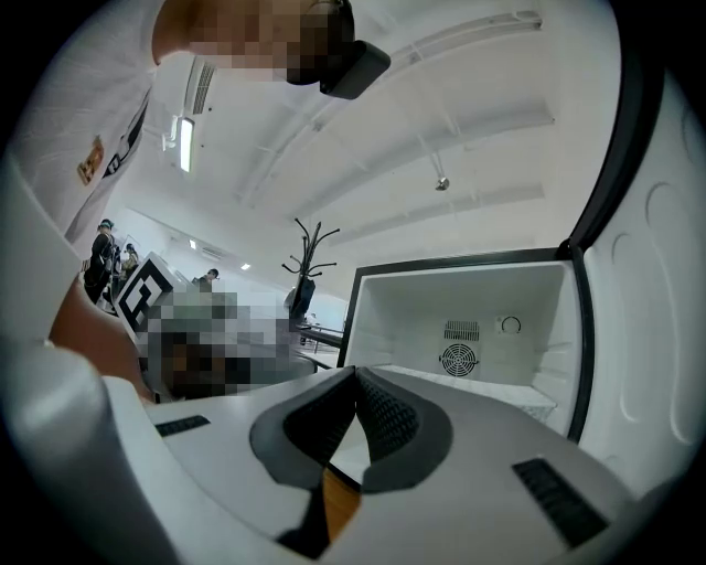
the surface at 308,397 depth estimate:
6.6 cm
the surface at 263,392 depth estimate:
6.5 cm
the surface at 309,386 depth estimate:
7.5 cm
